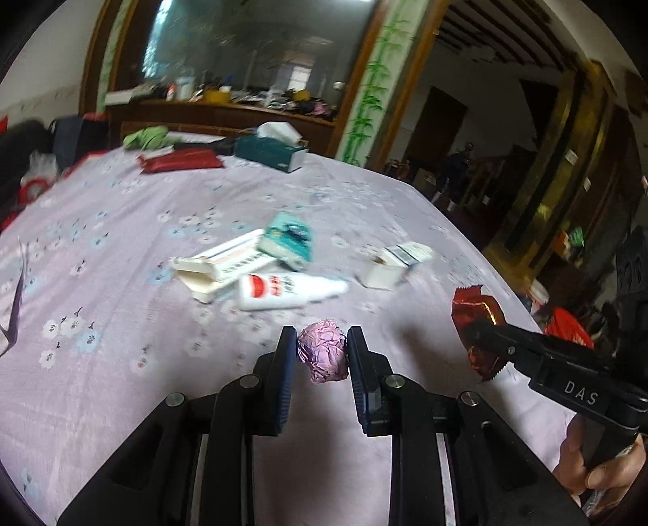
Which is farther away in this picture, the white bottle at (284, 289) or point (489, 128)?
point (489, 128)

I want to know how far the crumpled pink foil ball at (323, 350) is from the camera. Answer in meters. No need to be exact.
approximately 0.11 m

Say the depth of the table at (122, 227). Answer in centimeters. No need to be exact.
approximately 22 cm

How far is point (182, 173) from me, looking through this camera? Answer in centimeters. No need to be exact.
approximately 37 cm

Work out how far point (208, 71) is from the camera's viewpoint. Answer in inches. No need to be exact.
approximately 32 in

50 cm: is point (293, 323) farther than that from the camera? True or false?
false

